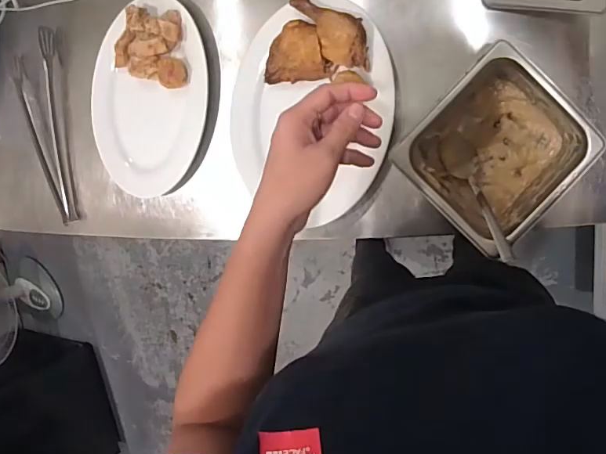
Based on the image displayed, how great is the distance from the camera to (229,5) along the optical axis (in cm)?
388.6

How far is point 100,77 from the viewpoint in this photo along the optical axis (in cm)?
66.9

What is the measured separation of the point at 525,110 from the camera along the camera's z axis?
508mm

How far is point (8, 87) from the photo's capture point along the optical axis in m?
0.74

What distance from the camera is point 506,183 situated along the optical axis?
1.712 ft

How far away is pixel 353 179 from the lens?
56.9 centimetres

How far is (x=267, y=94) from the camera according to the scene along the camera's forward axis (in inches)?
23.55

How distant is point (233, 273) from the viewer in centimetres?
36.7

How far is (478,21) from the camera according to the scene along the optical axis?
2.67 metres
